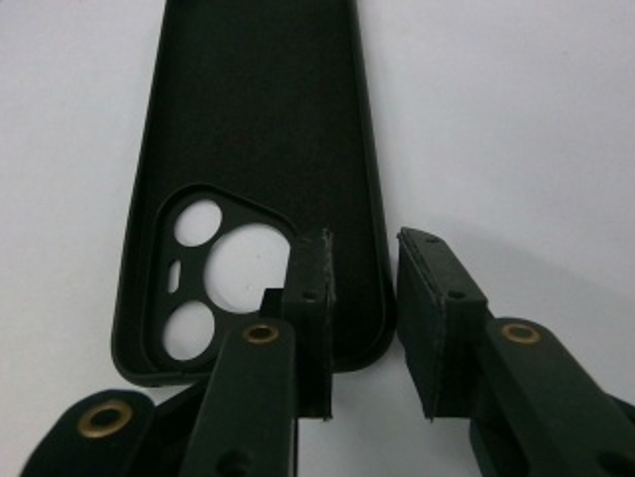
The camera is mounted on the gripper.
### how far away is the surface at (127, 122) from the camera in this shot
Use centimeters.
Around 17.5 cm

### Give me the range from the camera to the surface at (475, 34). Use centimeters.
Around 14.7 cm

### Is the surface at (102, 279) in front of the surface at (624, 261), as seen from the camera?
Nope

### What's the length of the vector from the surface at (475, 34) to the surface at (624, 261)? Use centimeters.
Around 8.9 cm

